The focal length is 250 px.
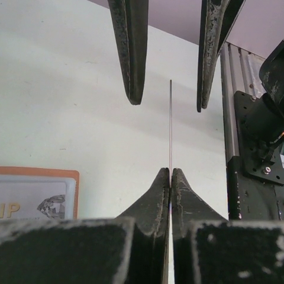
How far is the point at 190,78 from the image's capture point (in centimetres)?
46.9

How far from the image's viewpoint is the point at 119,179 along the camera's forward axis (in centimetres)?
29.4

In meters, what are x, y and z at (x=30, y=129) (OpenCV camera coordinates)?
(-0.126, -0.014, 0.308)

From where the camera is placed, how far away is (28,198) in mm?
236

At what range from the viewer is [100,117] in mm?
349

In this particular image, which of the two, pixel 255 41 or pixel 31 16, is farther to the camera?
pixel 255 41

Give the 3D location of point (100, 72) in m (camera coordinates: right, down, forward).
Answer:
(-0.062, -0.108, 0.408)

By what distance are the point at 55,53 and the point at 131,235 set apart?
422mm

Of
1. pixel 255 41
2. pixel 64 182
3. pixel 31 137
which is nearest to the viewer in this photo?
pixel 64 182

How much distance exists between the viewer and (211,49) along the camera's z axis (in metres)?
0.10

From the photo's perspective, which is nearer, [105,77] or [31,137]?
[31,137]

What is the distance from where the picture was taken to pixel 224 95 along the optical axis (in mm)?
482

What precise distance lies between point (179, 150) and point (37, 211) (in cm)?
19.1

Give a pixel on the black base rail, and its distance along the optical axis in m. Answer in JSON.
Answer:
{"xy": [259, 177], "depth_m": 0.341}

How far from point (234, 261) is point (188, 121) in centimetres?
37.0

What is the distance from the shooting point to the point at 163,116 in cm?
38.3

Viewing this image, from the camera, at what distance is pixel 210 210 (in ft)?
0.27

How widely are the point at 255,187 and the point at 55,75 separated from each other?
0.32m
